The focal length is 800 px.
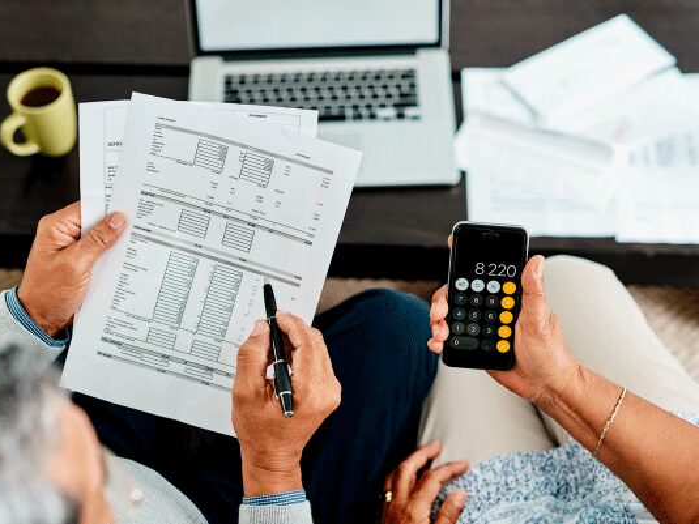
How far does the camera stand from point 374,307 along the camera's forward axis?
110 centimetres

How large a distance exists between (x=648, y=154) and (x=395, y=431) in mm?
522

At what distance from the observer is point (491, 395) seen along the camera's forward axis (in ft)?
3.36

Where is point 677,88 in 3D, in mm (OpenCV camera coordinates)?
(476, -252, 1154)

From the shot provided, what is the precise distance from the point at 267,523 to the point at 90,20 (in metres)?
0.83

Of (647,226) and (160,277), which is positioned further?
(647,226)

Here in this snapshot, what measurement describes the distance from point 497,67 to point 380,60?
179 mm

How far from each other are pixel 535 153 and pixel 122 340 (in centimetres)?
59

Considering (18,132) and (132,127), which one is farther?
(18,132)

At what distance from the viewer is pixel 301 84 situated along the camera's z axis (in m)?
1.15

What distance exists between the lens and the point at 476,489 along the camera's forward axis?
3.13 feet

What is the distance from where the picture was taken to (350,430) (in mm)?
1008

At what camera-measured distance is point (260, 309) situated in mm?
903

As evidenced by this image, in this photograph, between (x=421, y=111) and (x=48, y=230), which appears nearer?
(x=48, y=230)

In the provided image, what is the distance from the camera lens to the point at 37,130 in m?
1.05

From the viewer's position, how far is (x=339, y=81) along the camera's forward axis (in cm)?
114

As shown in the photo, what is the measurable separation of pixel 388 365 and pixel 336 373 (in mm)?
71

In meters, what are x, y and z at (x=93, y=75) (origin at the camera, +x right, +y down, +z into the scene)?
(-0.38, -0.28, 1.20)

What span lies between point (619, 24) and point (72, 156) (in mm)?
824

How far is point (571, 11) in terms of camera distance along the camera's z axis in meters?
1.23

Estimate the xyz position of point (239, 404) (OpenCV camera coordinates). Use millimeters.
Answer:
(-109, 141, 793)
